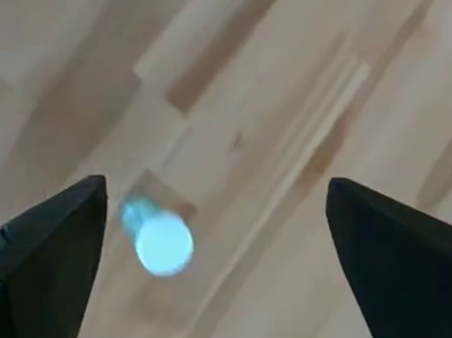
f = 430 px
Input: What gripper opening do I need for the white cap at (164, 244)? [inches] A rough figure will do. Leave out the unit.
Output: 1
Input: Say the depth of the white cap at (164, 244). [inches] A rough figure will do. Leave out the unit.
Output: 8
